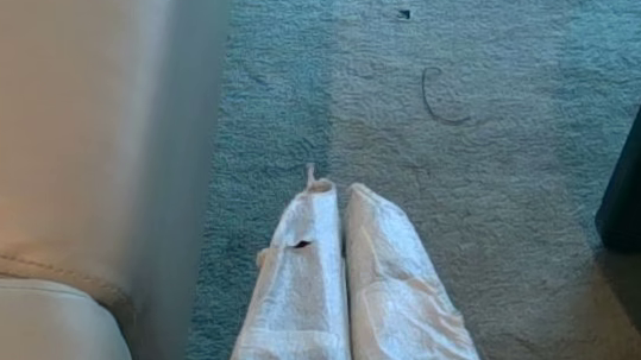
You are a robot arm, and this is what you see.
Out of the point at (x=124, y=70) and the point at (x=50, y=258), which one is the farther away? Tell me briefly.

That would be the point at (x=124, y=70).

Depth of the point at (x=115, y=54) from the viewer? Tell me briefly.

Roughly 41.2 cm.

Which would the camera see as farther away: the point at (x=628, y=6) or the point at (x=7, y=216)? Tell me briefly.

the point at (x=628, y=6)

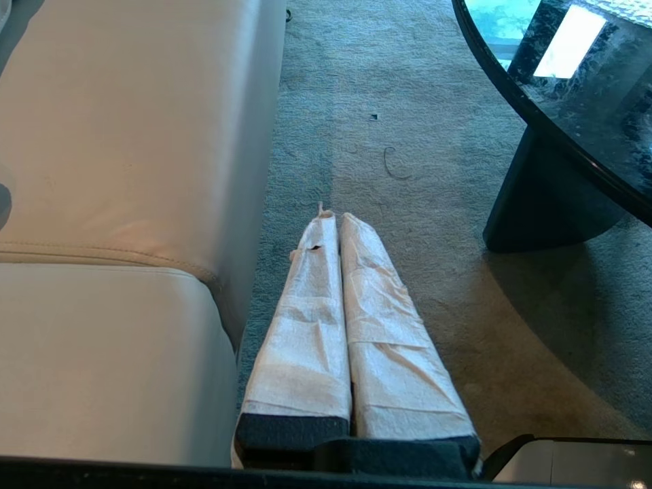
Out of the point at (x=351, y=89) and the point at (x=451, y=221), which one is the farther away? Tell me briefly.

That would be the point at (x=351, y=89).

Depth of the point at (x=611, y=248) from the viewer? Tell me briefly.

Roughly 89.1 cm.

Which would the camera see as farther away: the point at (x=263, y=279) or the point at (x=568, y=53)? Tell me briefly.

the point at (x=263, y=279)

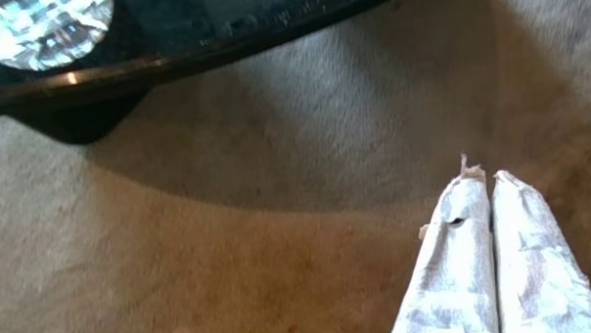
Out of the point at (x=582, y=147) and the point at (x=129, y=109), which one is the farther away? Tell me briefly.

That would be the point at (x=129, y=109).

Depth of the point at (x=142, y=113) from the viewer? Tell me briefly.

Roughly 85.2 cm.

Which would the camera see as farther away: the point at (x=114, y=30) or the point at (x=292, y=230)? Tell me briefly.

the point at (x=292, y=230)

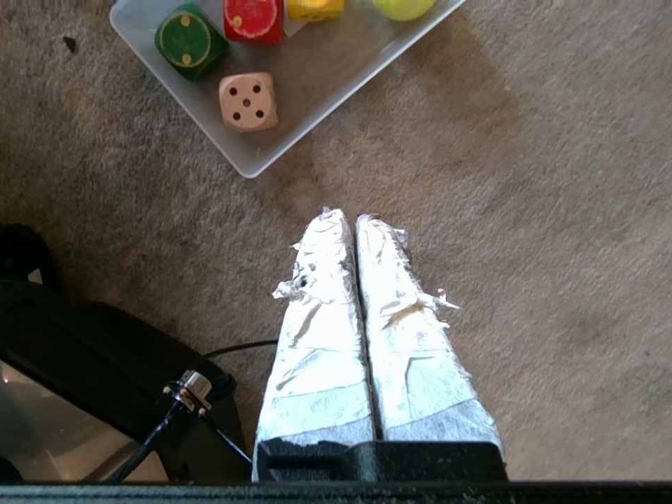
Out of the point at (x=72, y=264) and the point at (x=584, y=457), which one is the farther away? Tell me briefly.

That would be the point at (x=584, y=457).

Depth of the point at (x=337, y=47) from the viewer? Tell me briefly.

Roughly 44.6 cm.

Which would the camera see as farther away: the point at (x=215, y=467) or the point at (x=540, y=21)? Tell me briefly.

the point at (x=540, y=21)

